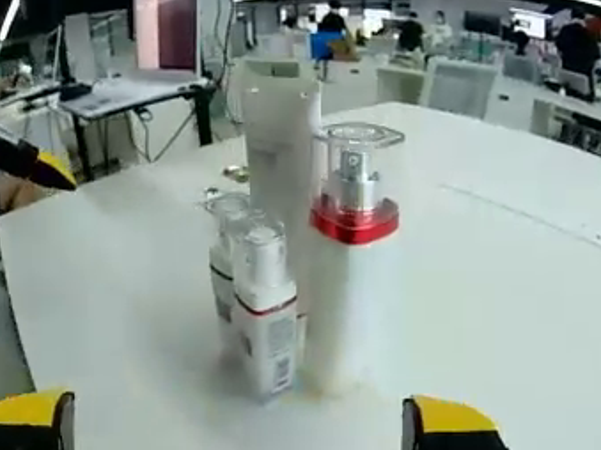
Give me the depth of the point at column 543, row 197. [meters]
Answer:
0.53 meters
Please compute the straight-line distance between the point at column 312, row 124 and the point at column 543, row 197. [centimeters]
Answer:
53 centimeters
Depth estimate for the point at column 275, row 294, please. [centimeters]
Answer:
19 centimeters
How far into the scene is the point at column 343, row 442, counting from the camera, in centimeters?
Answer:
20 centimeters
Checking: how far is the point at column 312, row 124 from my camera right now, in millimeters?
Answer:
192 millimeters
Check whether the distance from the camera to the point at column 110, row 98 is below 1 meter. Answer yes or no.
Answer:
yes
